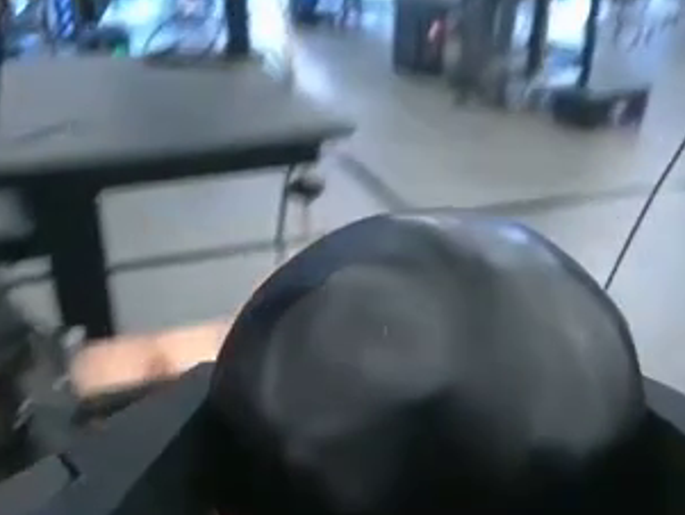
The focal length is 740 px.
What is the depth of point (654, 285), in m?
2.73
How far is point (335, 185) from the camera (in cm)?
358.1
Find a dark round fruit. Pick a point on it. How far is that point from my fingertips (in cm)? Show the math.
Where the fingertips would meet: pixel (427, 393), depth ≈ 10.9 cm
Dark round fruit: pixel (431, 395), depth ≈ 7.7 cm
Ahead = object depth − fingertip depth = 7.7 − 10.9 = -3.2 cm
Right of the fingertips ≈ -0.3 cm
Down from the fingertips ≈ -0.5 cm
Distance = √(ahead² + right² + down²) = √((-3.2)² + (-0.3)² + (-0.5)²) = 3.3 cm
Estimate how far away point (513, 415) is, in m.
0.08
